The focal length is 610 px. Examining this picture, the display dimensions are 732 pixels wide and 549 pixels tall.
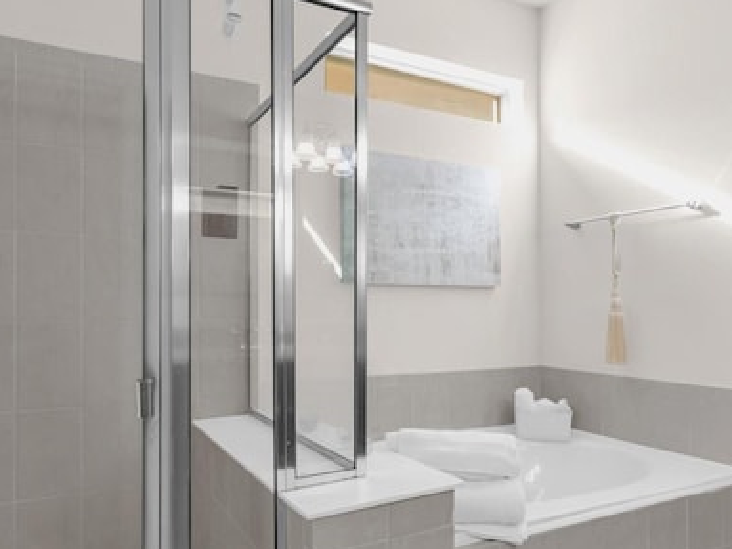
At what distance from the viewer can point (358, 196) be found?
5.14 feet

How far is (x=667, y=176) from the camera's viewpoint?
2645mm

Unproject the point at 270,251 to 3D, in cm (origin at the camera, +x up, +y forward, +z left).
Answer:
(5, 143, 23)

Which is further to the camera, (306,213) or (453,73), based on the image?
(453,73)

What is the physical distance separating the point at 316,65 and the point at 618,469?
2060 mm

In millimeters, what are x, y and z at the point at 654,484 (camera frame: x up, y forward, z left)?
(-727, 2079, -992)

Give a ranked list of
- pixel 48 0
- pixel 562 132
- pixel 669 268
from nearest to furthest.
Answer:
pixel 48 0, pixel 669 268, pixel 562 132

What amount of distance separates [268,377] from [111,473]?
1.37 feet

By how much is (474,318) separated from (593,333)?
1.85ft

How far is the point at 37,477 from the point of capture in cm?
130

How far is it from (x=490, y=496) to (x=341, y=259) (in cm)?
78

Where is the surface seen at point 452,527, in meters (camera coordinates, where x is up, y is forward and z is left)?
(-0.60, 1.41, -0.20)

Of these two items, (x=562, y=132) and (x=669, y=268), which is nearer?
(x=669, y=268)

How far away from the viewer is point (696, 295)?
2511 mm

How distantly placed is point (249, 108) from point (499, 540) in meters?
1.29

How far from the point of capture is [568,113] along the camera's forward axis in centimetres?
312

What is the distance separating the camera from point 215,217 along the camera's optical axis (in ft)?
4.66

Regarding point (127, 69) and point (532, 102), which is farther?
point (532, 102)

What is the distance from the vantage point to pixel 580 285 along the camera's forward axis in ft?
9.91

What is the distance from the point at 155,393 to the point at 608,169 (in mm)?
2351

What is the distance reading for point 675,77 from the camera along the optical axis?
2.64m

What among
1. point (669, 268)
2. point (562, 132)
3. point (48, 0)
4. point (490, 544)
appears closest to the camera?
point (48, 0)

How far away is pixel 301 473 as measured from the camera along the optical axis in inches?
56.1
